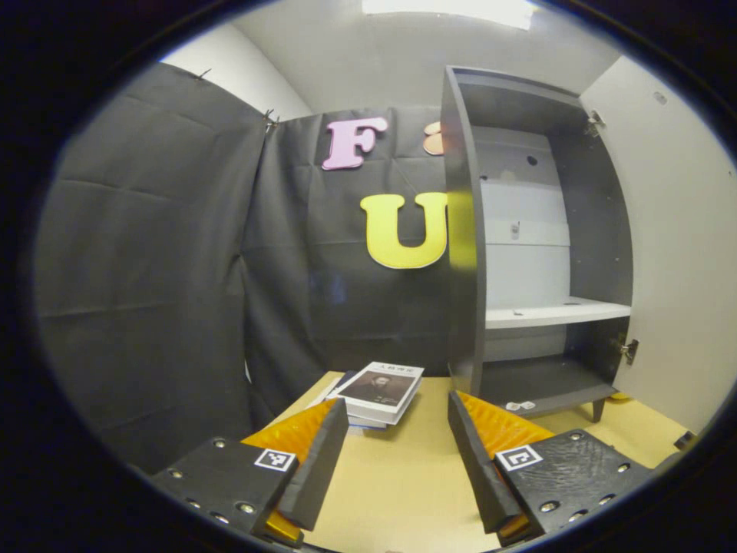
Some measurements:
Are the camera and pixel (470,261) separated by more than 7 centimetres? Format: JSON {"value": true}
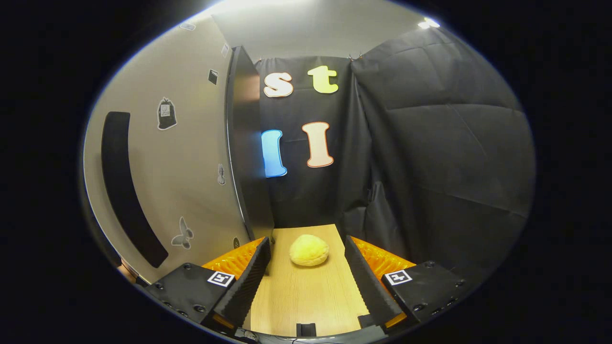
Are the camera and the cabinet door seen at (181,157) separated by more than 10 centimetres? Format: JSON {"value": true}
